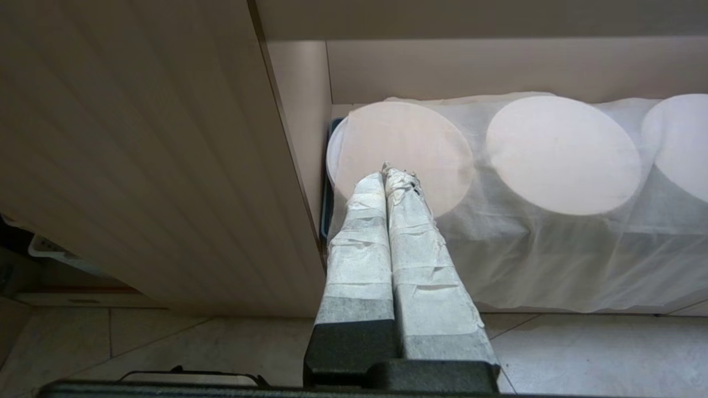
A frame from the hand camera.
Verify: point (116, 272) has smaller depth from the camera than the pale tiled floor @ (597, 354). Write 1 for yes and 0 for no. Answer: 1
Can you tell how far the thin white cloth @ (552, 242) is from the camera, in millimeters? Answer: Around 550 millimeters.
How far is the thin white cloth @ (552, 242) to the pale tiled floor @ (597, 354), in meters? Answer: That's roughly 0.511 meters.
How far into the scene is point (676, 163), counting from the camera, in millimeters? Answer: Estimated at 558 millimeters.
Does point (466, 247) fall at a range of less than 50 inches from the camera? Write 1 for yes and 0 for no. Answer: 1
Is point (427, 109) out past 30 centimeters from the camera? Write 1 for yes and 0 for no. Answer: 1
